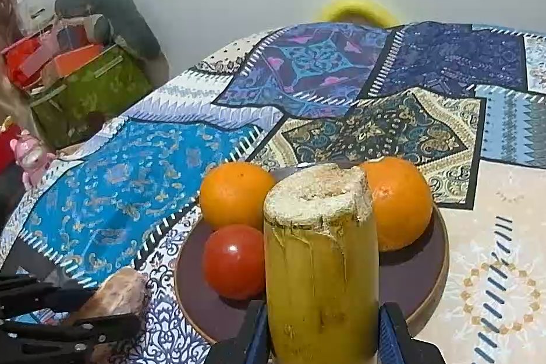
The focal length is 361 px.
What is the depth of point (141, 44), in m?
1.30
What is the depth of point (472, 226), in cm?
25.4
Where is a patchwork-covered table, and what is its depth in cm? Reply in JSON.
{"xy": [534, 248], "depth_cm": 22.5}
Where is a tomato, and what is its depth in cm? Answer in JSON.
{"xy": [233, 261], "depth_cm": 21.5}
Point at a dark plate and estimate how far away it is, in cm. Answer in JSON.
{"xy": [418, 283], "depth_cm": 21.3}
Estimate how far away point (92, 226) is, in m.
0.33
